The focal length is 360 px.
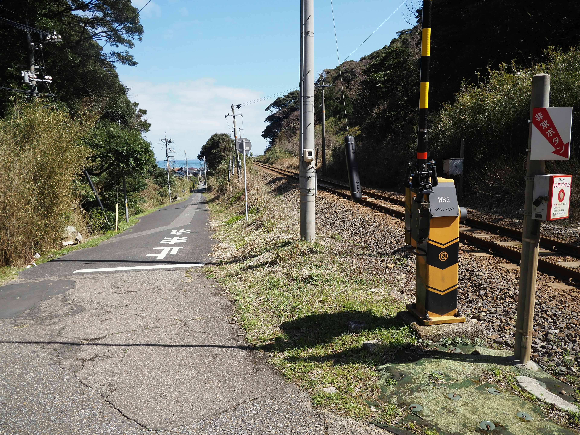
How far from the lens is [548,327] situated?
396 cm

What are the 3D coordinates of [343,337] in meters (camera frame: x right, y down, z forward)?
(0.58, 1.29, 3.88)

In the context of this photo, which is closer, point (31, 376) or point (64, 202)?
point (31, 376)

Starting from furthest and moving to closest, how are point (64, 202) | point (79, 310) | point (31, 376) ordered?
point (64, 202) > point (79, 310) > point (31, 376)

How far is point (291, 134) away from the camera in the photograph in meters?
58.0

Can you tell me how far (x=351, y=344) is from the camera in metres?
3.74

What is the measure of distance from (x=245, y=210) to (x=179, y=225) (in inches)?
133

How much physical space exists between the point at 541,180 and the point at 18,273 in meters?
9.12

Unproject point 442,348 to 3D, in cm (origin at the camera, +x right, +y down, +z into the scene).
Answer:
(149, 128, 353)

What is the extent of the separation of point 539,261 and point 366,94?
27.1 meters

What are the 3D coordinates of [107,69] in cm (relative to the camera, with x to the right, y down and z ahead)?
(-1416, -1147, 2800)

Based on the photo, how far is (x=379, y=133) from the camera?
2672 centimetres

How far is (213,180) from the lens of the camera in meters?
49.0

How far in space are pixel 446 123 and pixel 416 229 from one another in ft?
43.4

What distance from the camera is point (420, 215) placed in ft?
11.8

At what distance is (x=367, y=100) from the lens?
3112 cm

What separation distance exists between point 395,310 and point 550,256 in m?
3.99

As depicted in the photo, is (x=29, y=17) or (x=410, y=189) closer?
(x=410, y=189)

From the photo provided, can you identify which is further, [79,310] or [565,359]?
[79,310]

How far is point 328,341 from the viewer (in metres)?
3.83

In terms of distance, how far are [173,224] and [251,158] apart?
90.5ft

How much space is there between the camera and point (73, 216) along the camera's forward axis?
13.0 metres

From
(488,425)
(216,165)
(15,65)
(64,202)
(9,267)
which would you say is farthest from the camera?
(216,165)
